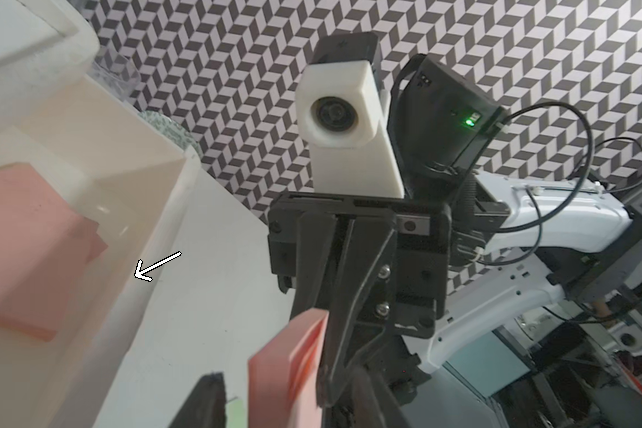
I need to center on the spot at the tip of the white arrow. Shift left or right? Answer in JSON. {"value": "left"}
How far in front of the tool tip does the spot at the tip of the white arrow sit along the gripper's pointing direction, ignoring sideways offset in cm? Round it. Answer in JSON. {"value_cm": 8}
